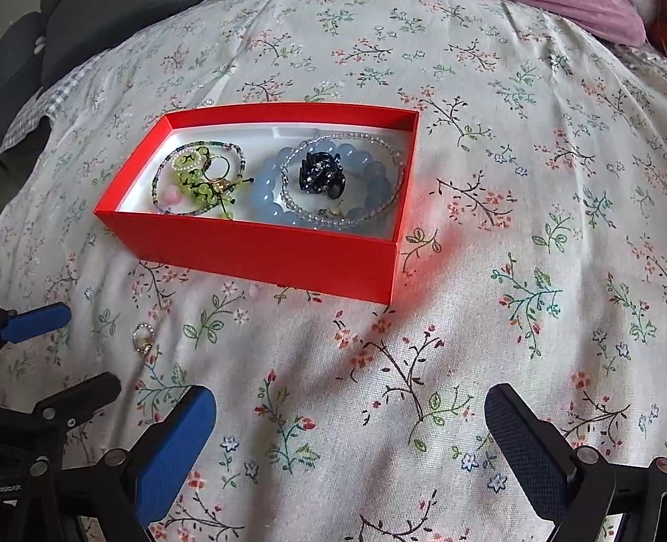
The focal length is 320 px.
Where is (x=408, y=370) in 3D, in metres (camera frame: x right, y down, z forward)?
(0.035, 0.047, 0.146)

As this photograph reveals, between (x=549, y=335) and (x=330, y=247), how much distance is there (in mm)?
123

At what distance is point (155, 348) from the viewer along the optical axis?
17.3 centimetres

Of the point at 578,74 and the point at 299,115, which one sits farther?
the point at 578,74

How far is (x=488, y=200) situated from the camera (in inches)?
7.38

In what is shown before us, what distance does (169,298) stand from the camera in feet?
0.606

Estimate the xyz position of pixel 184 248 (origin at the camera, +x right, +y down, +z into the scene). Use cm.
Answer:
(-8.3, -1.4, 16.7)

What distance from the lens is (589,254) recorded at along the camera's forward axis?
0.161m

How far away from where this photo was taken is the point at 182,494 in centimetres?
12.9

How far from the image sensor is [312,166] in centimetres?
15.1

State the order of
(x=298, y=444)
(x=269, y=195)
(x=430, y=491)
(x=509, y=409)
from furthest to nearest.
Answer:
(x=269, y=195)
(x=298, y=444)
(x=430, y=491)
(x=509, y=409)

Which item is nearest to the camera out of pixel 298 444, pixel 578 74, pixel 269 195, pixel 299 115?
pixel 298 444

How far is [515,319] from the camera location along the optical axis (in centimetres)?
14.8

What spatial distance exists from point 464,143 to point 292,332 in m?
0.179

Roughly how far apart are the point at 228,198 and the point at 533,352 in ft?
0.590

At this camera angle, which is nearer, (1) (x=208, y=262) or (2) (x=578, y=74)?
(1) (x=208, y=262)

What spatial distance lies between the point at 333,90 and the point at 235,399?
9.89 inches

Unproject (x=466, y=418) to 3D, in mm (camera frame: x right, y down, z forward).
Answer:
(62, 69, 132)

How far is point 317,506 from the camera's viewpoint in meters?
0.119

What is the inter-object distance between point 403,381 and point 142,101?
0.416 meters

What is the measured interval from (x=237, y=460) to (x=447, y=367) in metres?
0.116

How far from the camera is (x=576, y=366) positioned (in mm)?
132

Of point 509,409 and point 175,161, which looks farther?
point 175,161
